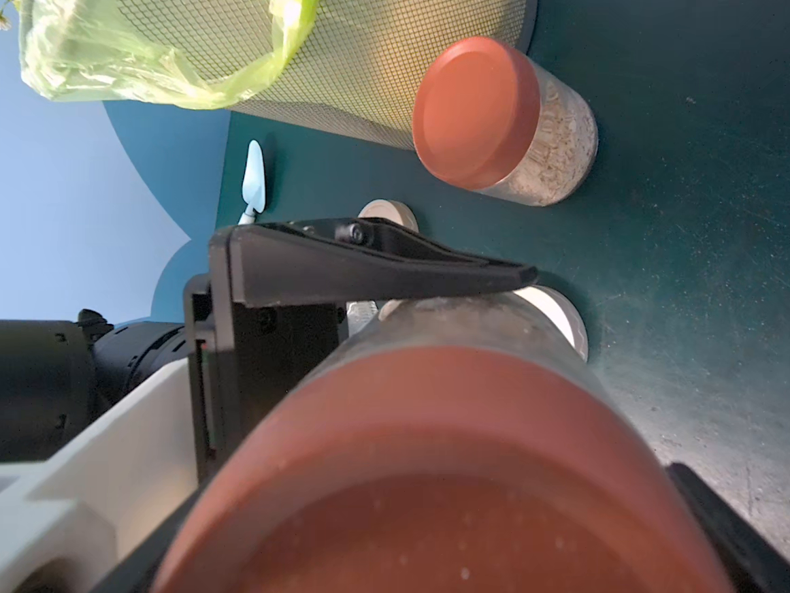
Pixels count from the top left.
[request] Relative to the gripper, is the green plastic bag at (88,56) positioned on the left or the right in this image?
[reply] Left
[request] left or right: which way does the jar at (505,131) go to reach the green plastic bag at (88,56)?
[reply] Left
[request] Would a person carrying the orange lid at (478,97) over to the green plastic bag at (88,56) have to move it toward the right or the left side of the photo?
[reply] Left
